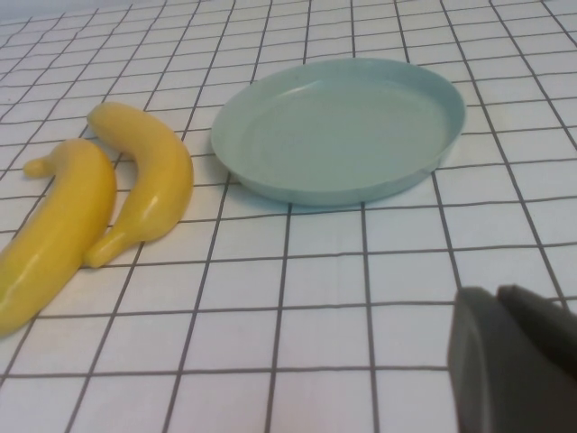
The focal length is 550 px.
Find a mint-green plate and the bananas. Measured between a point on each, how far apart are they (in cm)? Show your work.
Mint-green plate: pixel (343, 126), depth: about 47.2 cm
Bananas: pixel (54, 226), depth: about 35.6 cm
Difference in the image plane: about 21.6 cm
Depth difference = 47.2 - 35.6 = 11.6 cm
Straight-line distance = sqrt(difference in the image plane^2 + depth difference^2) = sqrt(21.6^2 + 11.6^2) = 24.5 cm
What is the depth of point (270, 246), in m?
0.37
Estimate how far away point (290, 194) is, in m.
0.39
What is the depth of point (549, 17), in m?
0.60
